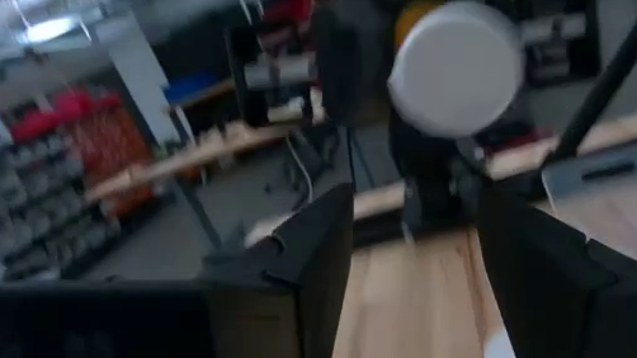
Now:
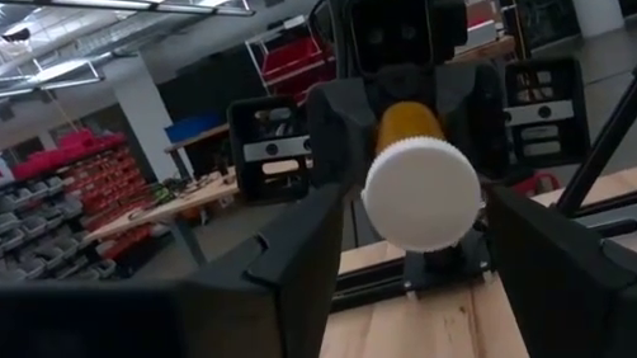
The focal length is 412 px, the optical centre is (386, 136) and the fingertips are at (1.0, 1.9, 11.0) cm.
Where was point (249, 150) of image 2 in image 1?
[250, 74]
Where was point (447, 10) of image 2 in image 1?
out of view
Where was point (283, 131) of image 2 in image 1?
[286, 54]
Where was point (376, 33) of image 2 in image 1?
out of view
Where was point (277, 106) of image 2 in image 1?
[279, 27]
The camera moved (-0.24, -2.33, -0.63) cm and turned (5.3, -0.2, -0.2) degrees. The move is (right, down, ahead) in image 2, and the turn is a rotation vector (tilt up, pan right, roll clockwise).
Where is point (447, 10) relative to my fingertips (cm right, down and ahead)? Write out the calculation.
In image 1: out of view, so can't triangulate
Depth: about 22.8 cm
Right of the camera = (x - centre x) * depth / focal length = (447 - 386) * 22.8 / 412 = 3.4 cm
Down from the camera = (y - centre y) * depth / focal length = (10 - 136) * 22.8 / 412 = -7.0 cm
From the fingertips = (right, down, depth) - fingertips = (3.4, -7.0, 22.8) - (1.0, 1.9, 11.0) = (2.4, -8.9, 11.8) cm
Between the fingers? no
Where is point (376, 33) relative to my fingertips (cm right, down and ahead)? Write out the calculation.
In image 1: out of view, so can't triangulate
Depth: about 23.1 cm
Right of the camera = (x - centre x) * depth / focal length = (376 - 386) * 23.1 / 412 = -0.6 cm
Down from the camera = (y - centre y) * depth / focal length = (33 - 136) * 23.1 / 412 = -5.8 cm
From the fingertips = (right, down, depth) - fingertips = (-0.6, -5.8, 23.1) - (1.0, 1.9, 11.0) = (-1.6, -7.7, 12.1) cm
Between the fingers? no
